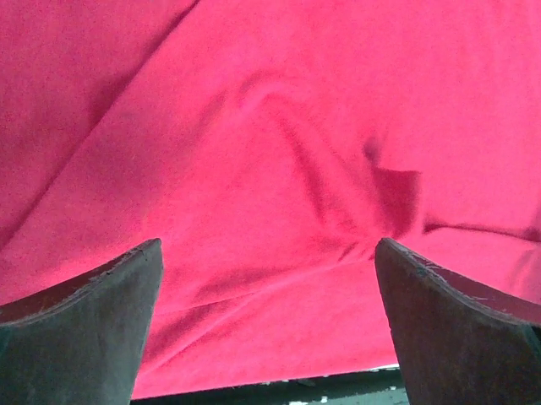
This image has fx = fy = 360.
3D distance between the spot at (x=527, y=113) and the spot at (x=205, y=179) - 26 cm
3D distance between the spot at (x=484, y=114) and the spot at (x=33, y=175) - 28 cm
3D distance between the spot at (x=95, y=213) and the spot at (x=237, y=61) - 9 cm
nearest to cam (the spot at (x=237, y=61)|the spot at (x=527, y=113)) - The spot at (x=237, y=61)
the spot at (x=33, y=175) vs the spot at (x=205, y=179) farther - The spot at (x=205, y=179)
